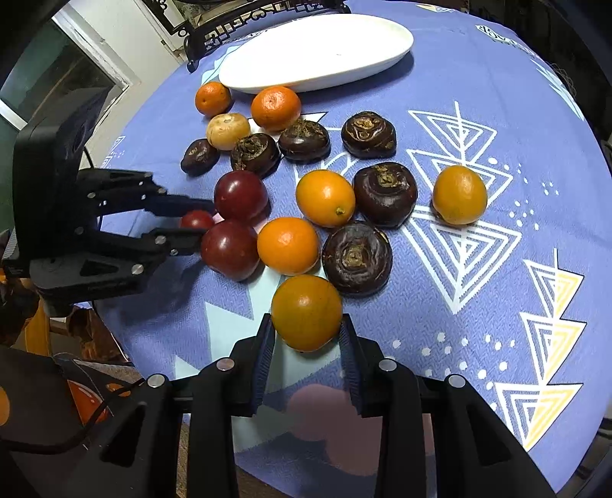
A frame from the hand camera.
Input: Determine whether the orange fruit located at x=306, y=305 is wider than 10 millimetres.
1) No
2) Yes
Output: 2
